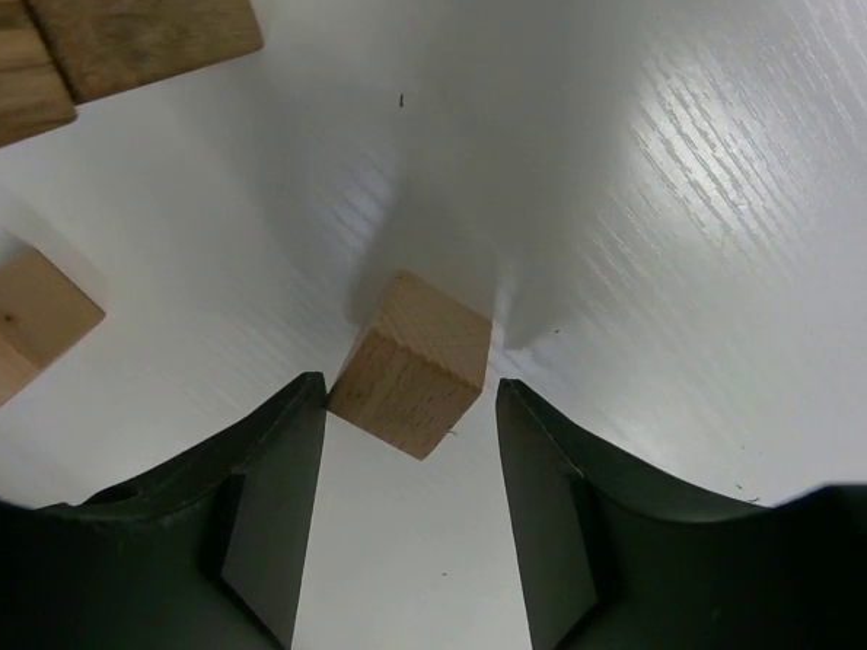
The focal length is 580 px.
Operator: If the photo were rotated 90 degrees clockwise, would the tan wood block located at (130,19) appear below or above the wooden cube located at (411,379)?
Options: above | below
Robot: above
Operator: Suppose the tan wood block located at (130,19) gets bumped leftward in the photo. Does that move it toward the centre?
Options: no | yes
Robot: no
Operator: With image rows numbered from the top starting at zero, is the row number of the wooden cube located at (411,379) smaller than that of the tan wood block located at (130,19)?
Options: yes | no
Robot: no
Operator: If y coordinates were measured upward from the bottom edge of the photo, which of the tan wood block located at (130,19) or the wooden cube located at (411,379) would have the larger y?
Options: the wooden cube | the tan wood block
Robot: the tan wood block
